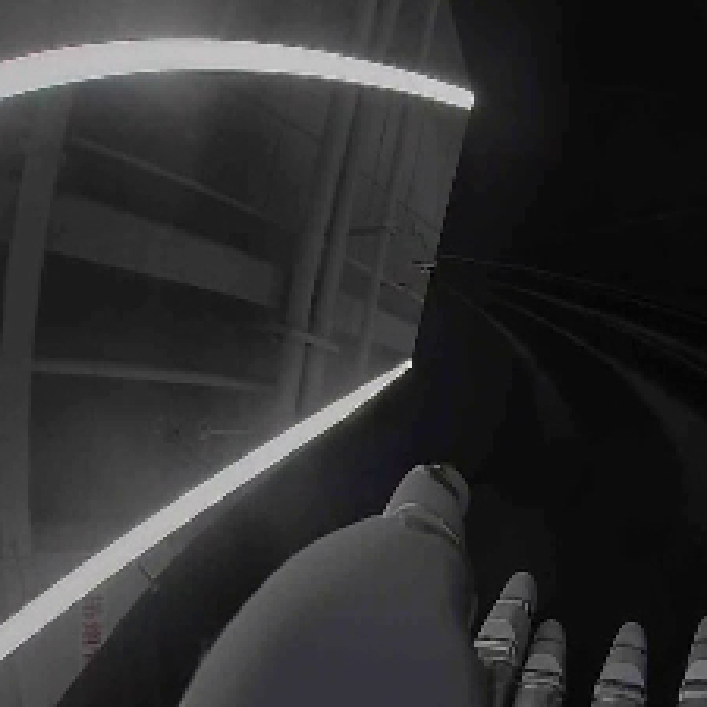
The spot at 667,403 appears at a camera distance of seventy-two centimetres.
The spot at 674,366 is at a depth of seventy-seven centimetres.
The estimated depth of the spot at 670,419 from the camera is seventy centimetres.
The Euclidean distance from the spot at 674,366 to the spot at 692,237 measures thirty-two centimetres.
In camera coordinates, the spot at 692,237 has a depth of eighty-seven centimetres.
The spot at 623,278 lies at roughly one hundred four centimetres from the camera.
Between the spot at 494,205 and the spot at 95,127, the one more in the foreground is the spot at 494,205.
